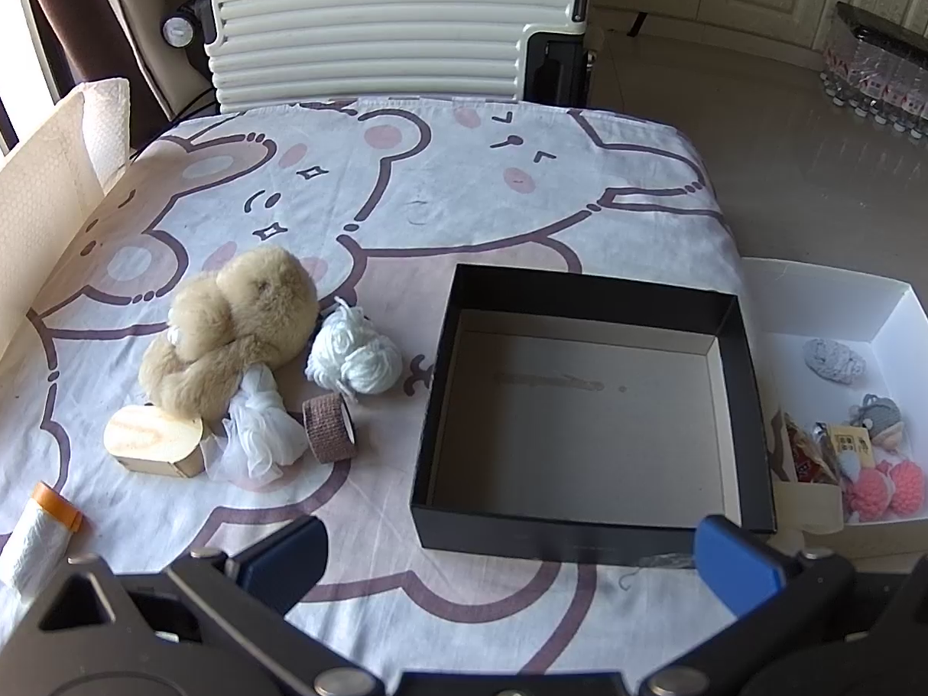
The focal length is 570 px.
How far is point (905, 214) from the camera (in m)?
0.906
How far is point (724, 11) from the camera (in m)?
1.204
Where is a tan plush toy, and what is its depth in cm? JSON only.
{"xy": [247, 313], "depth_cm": 35.8}
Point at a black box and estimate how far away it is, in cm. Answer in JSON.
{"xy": [591, 421], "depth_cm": 39.3}
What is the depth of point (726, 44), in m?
1.283
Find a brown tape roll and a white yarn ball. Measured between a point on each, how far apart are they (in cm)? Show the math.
Brown tape roll: pixel (323, 417), depth ≈ 33.9 cm
White yarn ball: pixel (353, 358), depth ≈ 36.3 cm
Offset in the image plane ≈ 3.9 cm
Depth offset = 36.3 - 33.9 = 2.4 cm
Straight-line distance = √(offset in the image plane² + depth offset²) = √(3.9² + 2.4²) = 4.6 cm
